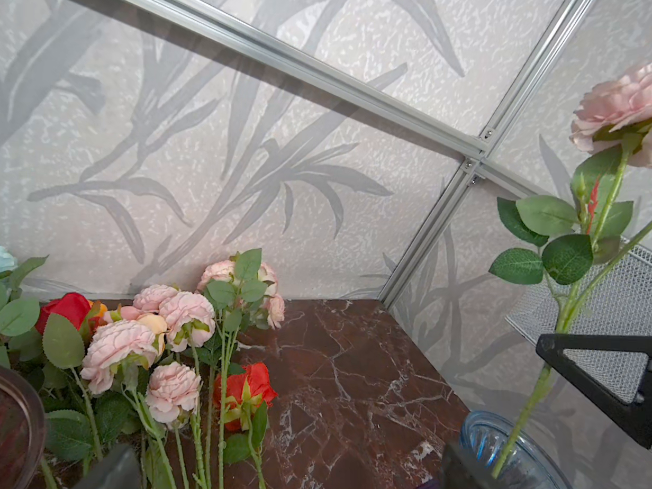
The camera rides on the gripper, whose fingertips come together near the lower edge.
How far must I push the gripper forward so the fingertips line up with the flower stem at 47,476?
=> 13.9 centimetres.
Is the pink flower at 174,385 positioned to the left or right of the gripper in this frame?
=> Left.
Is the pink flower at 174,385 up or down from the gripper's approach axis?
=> Down.
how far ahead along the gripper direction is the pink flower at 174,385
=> 23.4 centimetres.
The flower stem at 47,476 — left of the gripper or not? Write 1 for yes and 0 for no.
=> 1
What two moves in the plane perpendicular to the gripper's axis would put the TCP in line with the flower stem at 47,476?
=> Left 20.5 centimetres / down 20.5 centimetres.
